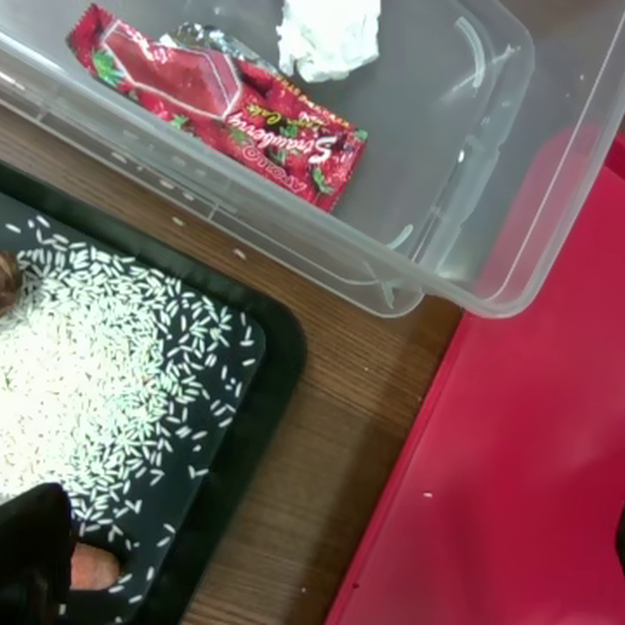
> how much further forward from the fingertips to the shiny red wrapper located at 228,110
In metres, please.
about 0.21 m
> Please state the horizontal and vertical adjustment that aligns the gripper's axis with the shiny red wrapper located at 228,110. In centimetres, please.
left 6 cm, then up 4 cm
